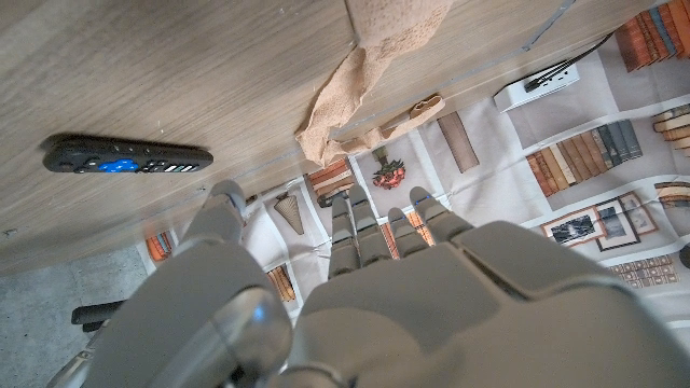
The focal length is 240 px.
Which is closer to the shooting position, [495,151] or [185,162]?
[185,162]

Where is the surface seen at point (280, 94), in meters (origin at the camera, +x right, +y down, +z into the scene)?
(-0.060, -0.099, 0.245)

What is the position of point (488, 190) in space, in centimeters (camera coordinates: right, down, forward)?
(38.6, -2.2, 62.2)

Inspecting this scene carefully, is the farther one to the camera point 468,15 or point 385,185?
point 385,185

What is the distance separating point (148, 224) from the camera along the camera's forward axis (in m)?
0.632

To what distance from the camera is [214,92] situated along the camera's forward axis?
0.203 meters

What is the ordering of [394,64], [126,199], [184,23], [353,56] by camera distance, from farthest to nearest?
[126,199] → [394,64] → [353,56] → [184,23]

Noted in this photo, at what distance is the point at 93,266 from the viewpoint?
2.610 ft

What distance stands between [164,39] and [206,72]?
38 mm

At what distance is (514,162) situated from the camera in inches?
23.91

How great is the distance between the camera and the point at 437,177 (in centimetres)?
65.1

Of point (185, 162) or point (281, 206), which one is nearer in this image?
point (185, 162)

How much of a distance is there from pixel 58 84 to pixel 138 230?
25.63 inches

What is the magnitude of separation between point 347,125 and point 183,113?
0.261 metres

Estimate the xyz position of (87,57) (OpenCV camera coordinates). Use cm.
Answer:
(-14.2, -7.3, 13.5)

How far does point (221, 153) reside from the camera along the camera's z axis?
1.115ft

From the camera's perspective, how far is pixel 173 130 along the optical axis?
0.239 m

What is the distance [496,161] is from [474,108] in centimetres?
13.8

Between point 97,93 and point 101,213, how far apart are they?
0.354m

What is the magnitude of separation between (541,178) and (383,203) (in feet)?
1.286

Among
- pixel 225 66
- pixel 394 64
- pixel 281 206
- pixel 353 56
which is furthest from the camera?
pixel 281 206

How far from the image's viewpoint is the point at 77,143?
0.188m

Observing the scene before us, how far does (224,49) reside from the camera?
16.3cm
